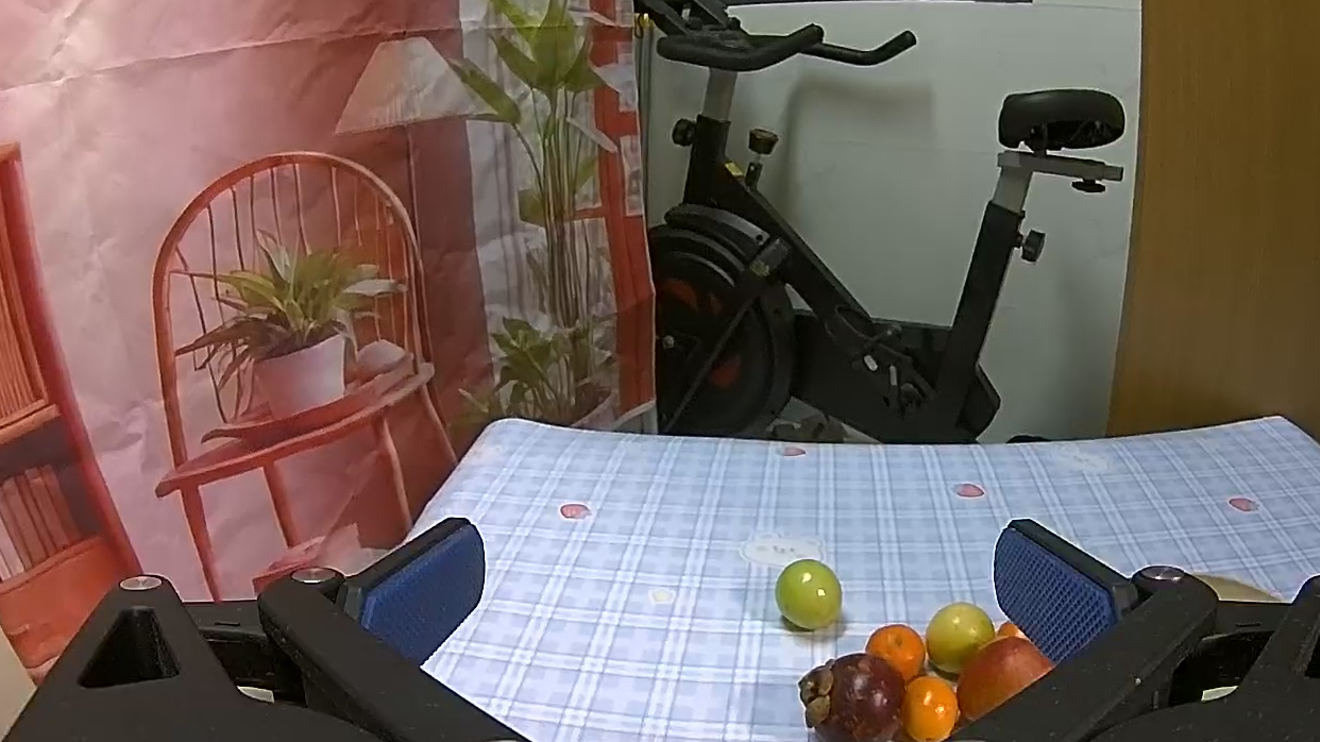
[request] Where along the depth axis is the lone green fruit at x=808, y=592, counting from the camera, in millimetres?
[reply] 485 millimetres
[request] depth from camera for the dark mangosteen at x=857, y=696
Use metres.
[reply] 0.365 metres
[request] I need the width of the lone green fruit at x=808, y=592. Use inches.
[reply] 1.7 inches
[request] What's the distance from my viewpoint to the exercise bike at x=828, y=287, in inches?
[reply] 53.7 inches
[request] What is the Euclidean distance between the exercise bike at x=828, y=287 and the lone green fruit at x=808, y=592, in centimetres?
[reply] 91.9 centimetres
